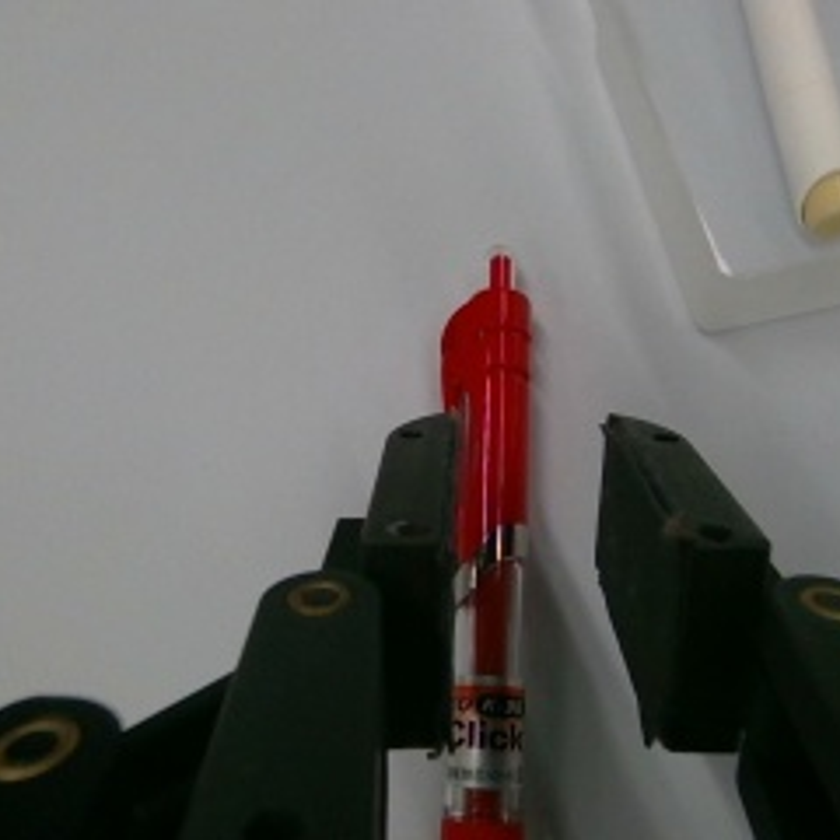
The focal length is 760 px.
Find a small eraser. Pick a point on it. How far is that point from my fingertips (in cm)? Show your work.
Where the fingertips would meet: at (514, 464), depth ≈ 11.2 cm
Small eraser: at (834, 208), depth ≈ 13.6 cm
Forward = object depth - fingertip depth = 13.6 - 11.2 = 2.4 cm
Right of the fingertips ≈ 6.0 cm
Down from the fingertips ≈ -4.5 cm
Straight-line distance = sqrt(forward^2 + right^2 + down^2) = sqrt(2.4^2 + 6.0^2 + (-4.5)^2) = 7.9 cm
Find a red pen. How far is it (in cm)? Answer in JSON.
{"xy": [488, 330], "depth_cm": 13.5}
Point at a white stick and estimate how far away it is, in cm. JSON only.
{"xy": [813, 138], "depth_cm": 14.2}
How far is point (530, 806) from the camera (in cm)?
11.5
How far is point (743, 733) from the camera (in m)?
0.074
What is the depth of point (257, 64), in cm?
17.7
